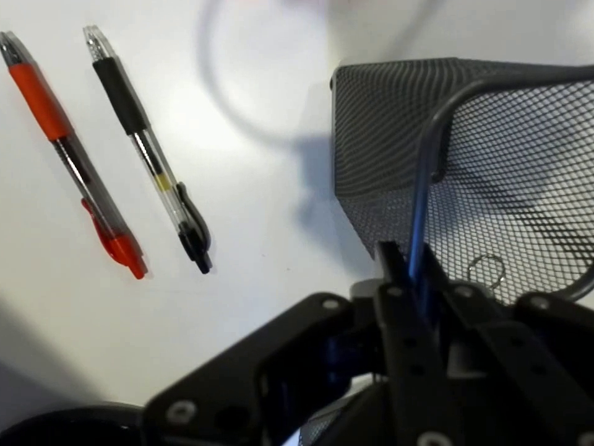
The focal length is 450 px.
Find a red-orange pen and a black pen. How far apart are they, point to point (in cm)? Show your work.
Red-orange pen: at (96, 202), depth ≈ 25.2 cm
Black pen: at (190, 227), depth ≈ 26.2 cm
Gap across the image ≈ 5.1 cm
Depth gap = 26.2 - 25.2 = 1.0 cm
Total distance = √(gap across the image² + depth gap²) = √(5.1² + 1.0²) = 5.2 cm
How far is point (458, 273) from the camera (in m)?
0.292
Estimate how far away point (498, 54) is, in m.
0.249
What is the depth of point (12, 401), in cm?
30.0
